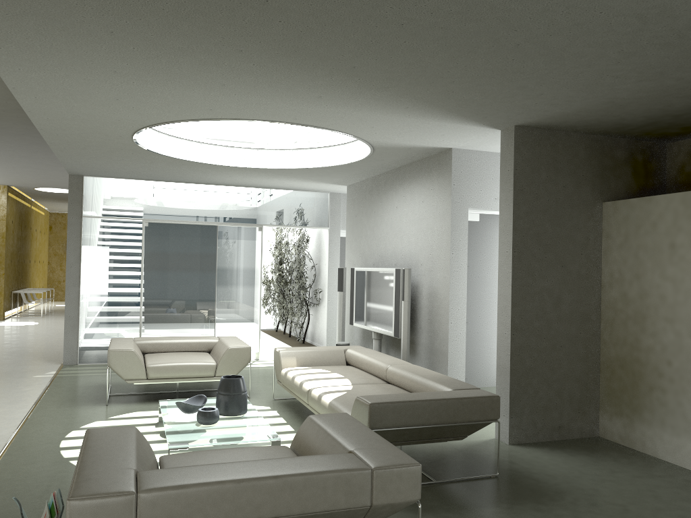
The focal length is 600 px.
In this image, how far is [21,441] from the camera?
190 inches

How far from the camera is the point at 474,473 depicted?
4290 mm

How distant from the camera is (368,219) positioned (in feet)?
26.8

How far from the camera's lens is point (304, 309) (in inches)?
435

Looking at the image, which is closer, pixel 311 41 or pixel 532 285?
pixel 311 41

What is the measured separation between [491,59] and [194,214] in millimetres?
6410

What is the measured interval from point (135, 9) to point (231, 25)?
0.47 meters

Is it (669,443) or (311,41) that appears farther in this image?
(669,443)

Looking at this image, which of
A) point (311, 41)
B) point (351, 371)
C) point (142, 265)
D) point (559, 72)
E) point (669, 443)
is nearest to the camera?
point (311, 41)

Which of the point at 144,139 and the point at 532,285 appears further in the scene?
the point at 144,139

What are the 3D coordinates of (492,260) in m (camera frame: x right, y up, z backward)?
(1.57, -0.02, -6.41)

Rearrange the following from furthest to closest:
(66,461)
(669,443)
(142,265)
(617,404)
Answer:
(142,265), (617,404), (669,443), (66,461)

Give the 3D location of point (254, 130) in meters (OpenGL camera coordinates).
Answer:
(-1.02, 1.44, -6.69)

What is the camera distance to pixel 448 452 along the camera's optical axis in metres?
4.77

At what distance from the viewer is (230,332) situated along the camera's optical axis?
30.2ft

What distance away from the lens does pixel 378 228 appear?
7.81 m

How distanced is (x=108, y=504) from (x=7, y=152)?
973 centimetres

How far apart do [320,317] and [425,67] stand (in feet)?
22.5

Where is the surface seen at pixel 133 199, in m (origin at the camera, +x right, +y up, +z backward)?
(-3.11, 0.88, -8.79)

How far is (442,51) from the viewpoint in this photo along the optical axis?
3411 mm

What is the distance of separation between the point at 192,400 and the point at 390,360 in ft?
6.06

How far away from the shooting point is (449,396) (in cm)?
417

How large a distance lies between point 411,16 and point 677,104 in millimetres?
2513
